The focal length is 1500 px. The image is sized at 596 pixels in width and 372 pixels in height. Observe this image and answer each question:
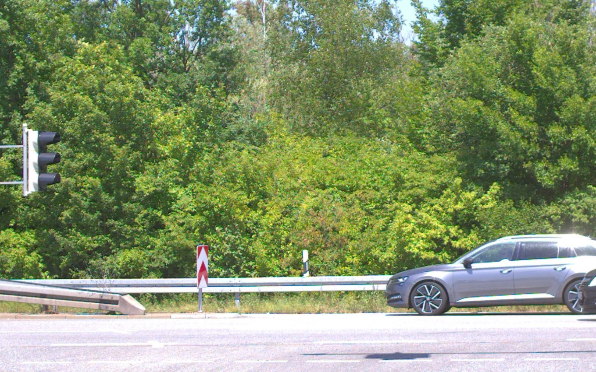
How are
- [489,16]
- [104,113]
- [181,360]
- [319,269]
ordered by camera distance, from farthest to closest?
[489,16] > [104,113] > [319,269] > [181,360]

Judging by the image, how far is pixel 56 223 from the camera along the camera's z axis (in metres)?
37.8

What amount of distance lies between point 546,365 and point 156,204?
22699 mm

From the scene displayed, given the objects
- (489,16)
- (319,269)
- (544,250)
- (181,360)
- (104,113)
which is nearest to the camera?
(181,360)

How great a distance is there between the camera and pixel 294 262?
1355 inches

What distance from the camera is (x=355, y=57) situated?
143ft

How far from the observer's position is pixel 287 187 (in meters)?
36.5

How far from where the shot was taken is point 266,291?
112 feet

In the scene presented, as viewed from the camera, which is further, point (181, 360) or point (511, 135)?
point (511, 135)

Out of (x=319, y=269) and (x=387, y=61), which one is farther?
(x=387, y=61)

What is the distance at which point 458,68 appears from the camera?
115 feet

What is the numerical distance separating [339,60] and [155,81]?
270 inches

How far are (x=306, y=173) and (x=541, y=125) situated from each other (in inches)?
278

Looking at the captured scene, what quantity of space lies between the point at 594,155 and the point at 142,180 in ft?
35.8

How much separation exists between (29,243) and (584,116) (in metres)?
13.6

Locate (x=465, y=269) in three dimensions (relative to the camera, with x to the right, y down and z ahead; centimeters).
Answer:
(314, 156, 2804)

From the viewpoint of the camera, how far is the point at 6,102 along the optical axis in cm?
3706

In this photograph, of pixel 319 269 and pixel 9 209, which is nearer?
pixel 319 269

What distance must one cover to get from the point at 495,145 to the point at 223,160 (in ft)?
21.8

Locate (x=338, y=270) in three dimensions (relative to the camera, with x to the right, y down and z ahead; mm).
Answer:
(910, 1881, 33728)

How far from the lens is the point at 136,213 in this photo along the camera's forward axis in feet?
120

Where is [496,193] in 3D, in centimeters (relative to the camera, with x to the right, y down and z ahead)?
(439, 16, 3309)

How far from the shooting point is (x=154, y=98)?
38642 mm
